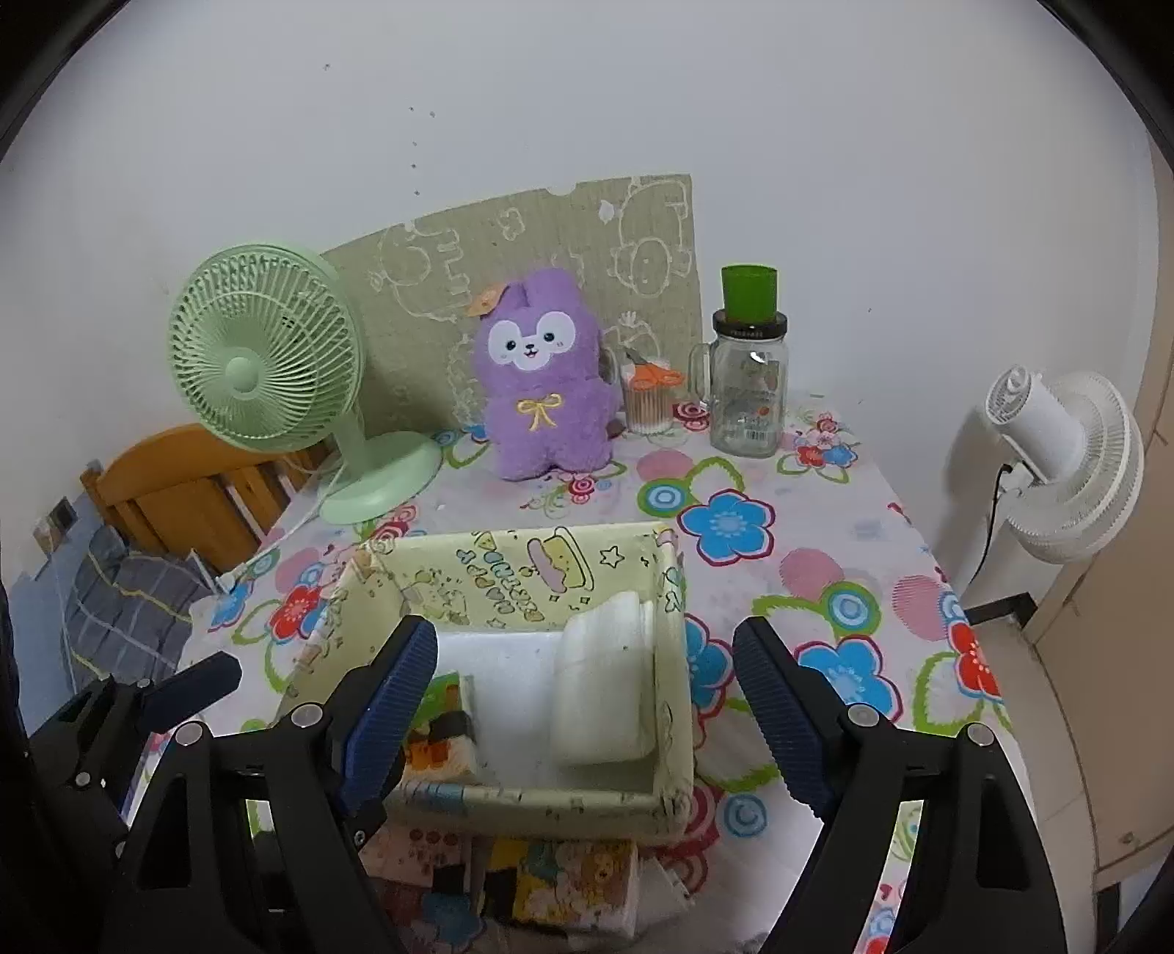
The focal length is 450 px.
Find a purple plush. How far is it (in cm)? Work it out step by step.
Location: (536, 352)
Edge pixels: (484, 387), (598, 363)
Size in pixels = sqrt((598 - 484)**2 + (387 - 363)**2) = 116 px
True size ~ 11.9 cm
Distance = focal length * true size / size in pixels = 450 * 11.9 / 116 = 46.2 cm
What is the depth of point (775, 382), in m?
0.381
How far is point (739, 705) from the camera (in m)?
0.245
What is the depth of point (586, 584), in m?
0.264
